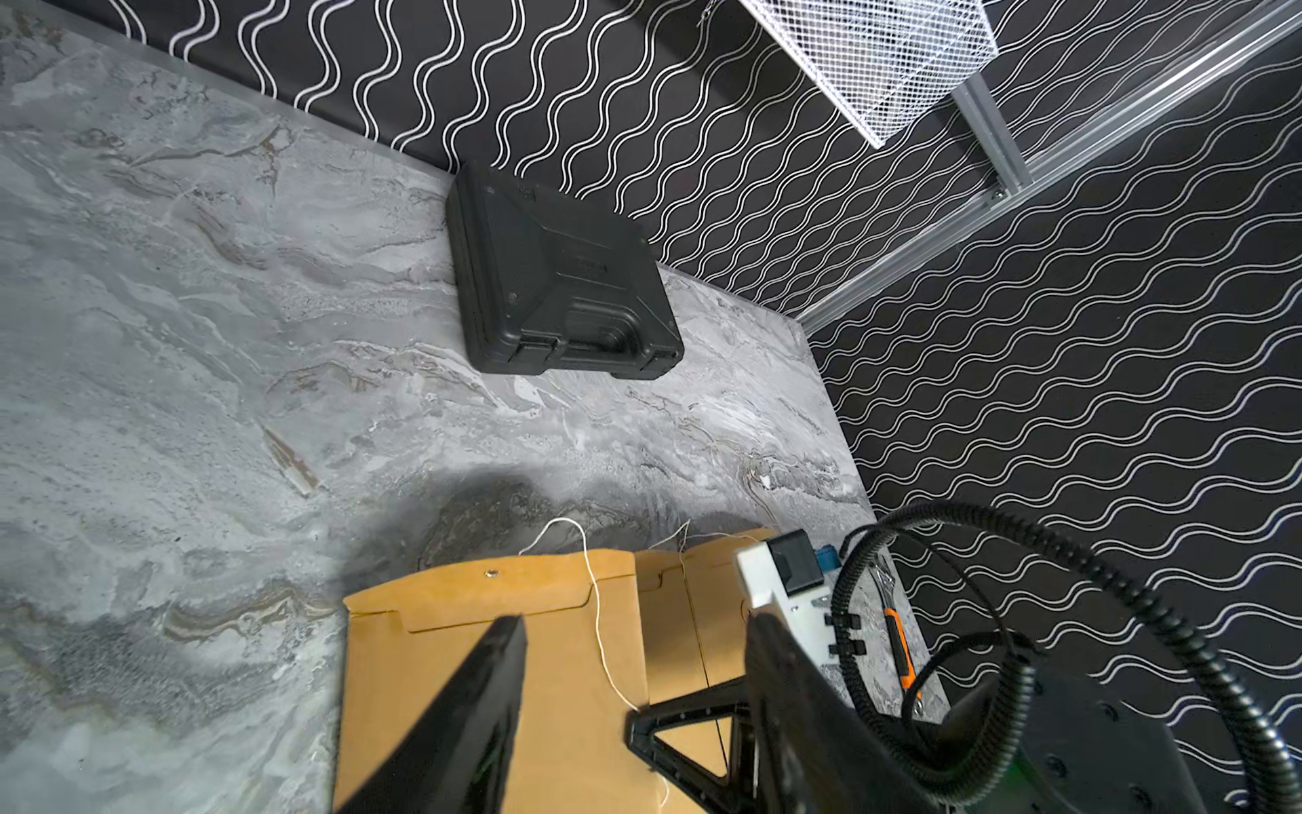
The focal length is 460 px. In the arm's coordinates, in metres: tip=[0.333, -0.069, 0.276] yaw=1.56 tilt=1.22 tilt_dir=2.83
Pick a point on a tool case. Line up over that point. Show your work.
Tool case: pixel (563, 298)
Going straight down, the gripper lands at: (356, 710)
Gap right in the picture: about 0.060 m
Gap up in the picture: about 0.294 m
Picture right, in the arm's axes = (cos(yaw), sin(yaw)) = (cos(1.56), sin(1.56)) = (0.011, 1.000)
Picture up, in the arm's axes = (-sin(yaw), cos(yaw)) = (-1.000, 0.011)
Move = gap right * picture right + gap up * picture up = 0.060 * (0.011, 1.000) + 0.294 * (-1.000, 0.011) = (-0.293, 0.063) m
New position = tip + move = (0.333, -0.069) + (-0.293, 0.063) = (0.040, -0.006) m
Distance to move = sqrt((-0.293)^2 + 0.063^2) = 0.300 m
Lined up before the move (within 0.02 m)? 0.300 >= 0.02, so no
